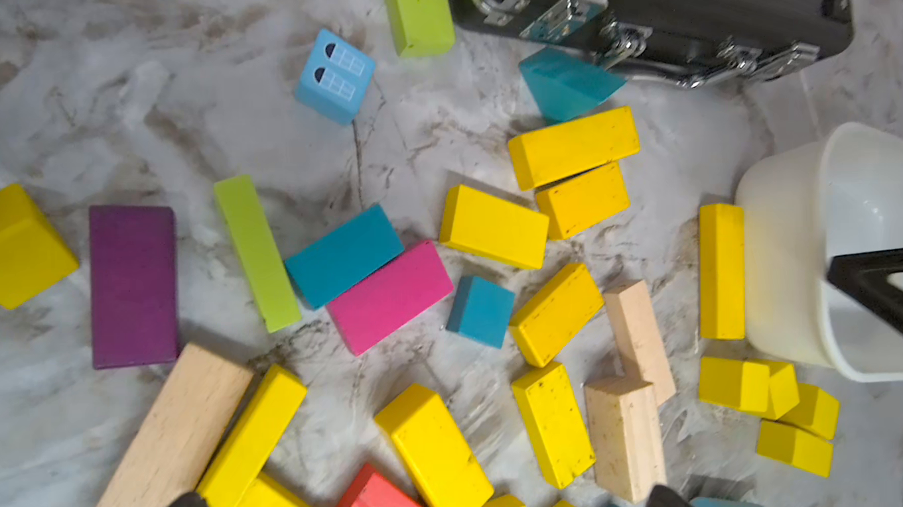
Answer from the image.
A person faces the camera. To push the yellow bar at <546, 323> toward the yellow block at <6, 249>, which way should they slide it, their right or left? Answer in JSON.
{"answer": "right"}

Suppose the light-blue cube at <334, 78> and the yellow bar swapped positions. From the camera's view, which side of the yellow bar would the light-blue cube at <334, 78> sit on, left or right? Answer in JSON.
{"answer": "right"}

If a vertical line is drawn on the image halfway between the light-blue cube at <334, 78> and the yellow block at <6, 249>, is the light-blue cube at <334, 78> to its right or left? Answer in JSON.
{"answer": "right"}

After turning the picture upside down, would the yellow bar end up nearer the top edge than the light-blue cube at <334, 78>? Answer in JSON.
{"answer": "yes"}

